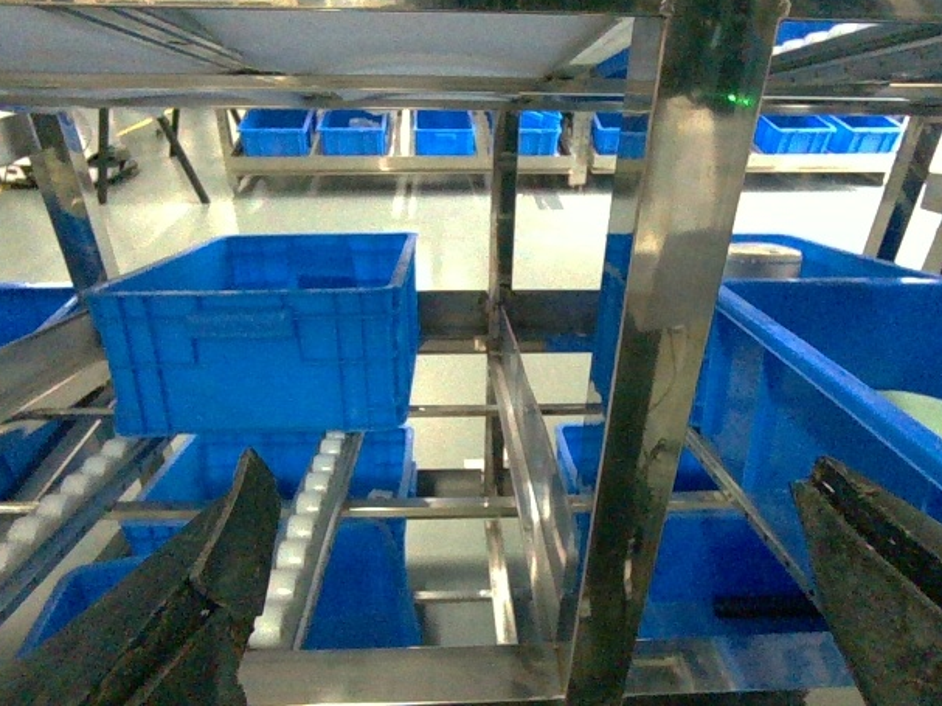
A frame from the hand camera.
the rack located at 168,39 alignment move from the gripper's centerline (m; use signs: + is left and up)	0.159, 0.046
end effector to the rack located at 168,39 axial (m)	0.251
